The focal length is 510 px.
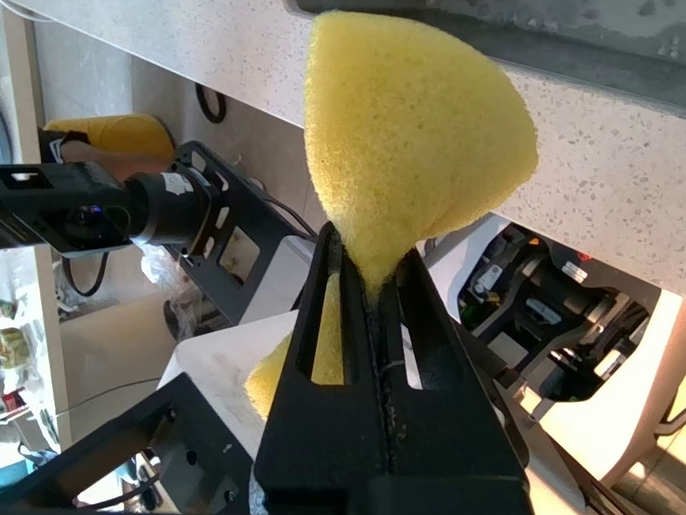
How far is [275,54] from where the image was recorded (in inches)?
19.69

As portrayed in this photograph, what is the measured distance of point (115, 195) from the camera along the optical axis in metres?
0.525

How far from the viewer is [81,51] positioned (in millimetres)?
2792

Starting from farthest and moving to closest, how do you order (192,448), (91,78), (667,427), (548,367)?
(91,78) → (548,367) → (667,427) → (192,448)

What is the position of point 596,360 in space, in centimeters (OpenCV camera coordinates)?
(53.3, 21.6, 110.2)

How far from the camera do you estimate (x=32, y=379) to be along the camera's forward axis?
1569 mm

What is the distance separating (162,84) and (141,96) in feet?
0.746

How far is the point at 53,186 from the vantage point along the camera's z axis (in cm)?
47.8

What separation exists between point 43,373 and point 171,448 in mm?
1449

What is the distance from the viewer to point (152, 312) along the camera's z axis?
2222 millimetres

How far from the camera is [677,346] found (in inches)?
36.10

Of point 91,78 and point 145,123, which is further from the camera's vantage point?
point 91,78

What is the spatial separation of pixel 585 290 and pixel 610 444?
31.0 cm

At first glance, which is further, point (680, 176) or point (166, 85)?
point (166, 85)

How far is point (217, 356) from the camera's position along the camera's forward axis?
32.9cm

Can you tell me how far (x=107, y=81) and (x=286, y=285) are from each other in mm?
2593

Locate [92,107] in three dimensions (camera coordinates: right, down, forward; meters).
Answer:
(-1.446, -0.866, 2.845)

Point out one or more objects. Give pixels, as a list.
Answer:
- sponge [408, 133]
